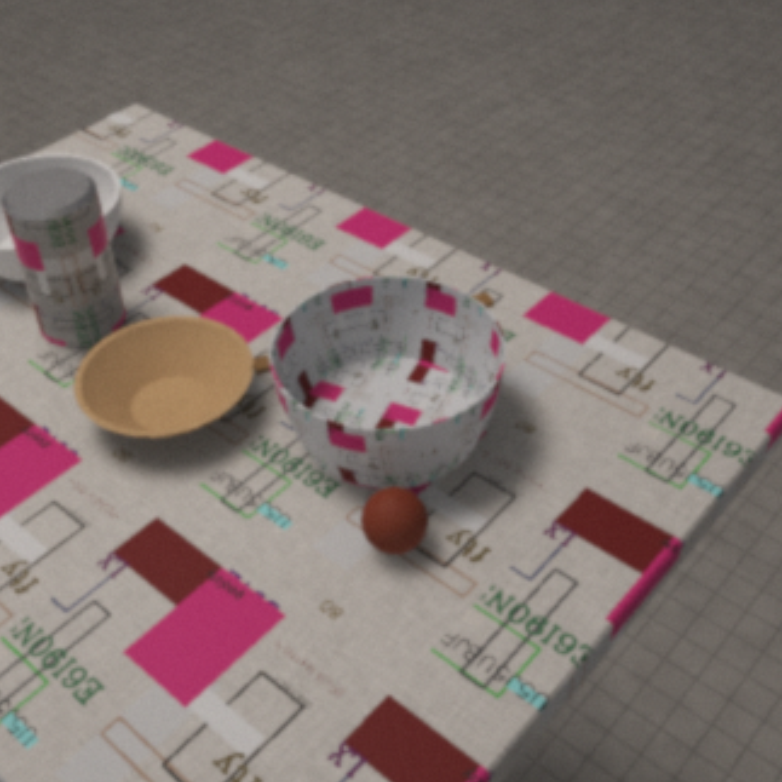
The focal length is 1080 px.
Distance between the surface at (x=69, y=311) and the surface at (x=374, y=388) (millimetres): 229 mm
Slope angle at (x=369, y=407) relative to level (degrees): 0°
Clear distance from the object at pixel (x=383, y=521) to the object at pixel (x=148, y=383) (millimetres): 118 mm
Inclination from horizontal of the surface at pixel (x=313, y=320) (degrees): 82°
